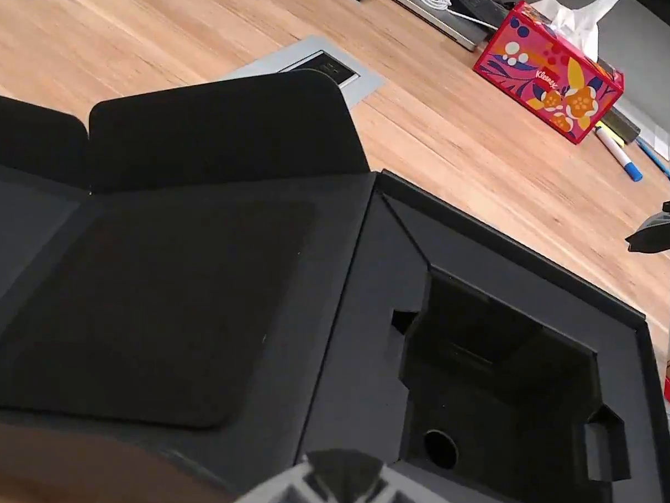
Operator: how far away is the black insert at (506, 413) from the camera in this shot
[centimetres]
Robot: 36.7 cm
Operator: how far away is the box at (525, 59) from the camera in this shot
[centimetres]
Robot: 85.1 cm
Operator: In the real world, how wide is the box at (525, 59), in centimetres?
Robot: 11.7 cm
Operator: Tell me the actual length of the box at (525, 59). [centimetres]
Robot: 22.2 cm
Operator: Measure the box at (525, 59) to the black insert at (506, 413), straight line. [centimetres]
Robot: 71.5 cm
